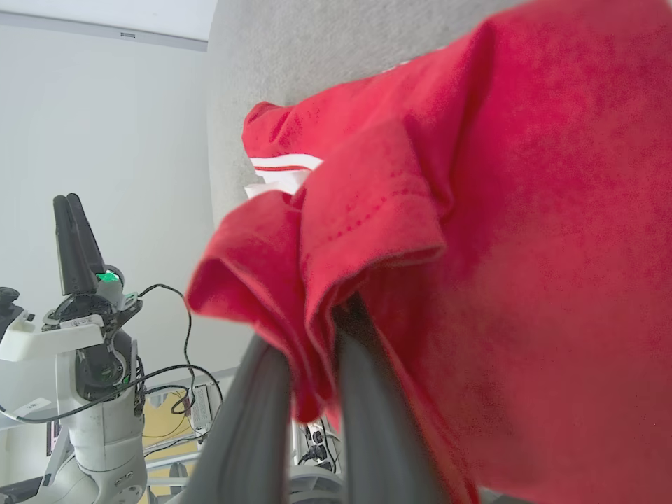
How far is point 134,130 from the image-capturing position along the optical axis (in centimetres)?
74.5

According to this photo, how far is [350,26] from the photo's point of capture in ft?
0.659

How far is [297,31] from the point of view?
0.257 metres

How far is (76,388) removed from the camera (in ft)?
0.958

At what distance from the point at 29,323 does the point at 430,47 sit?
0.365 m

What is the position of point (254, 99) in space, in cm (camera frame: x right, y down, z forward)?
(-8.5, -15.9, 35.0)

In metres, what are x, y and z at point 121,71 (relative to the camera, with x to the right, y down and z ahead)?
(-0.487, -0.410, 0.732)

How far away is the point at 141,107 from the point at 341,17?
0.732 metres

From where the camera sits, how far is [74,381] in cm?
29.0

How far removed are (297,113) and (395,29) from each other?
84 mm

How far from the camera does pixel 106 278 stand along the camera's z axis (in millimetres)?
303

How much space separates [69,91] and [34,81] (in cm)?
6.5

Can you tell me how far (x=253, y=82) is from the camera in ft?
1.151

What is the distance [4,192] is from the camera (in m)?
0.624

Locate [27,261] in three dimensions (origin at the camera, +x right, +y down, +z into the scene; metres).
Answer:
(-0.629, 0.020, 0.644)

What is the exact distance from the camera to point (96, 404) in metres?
0.312
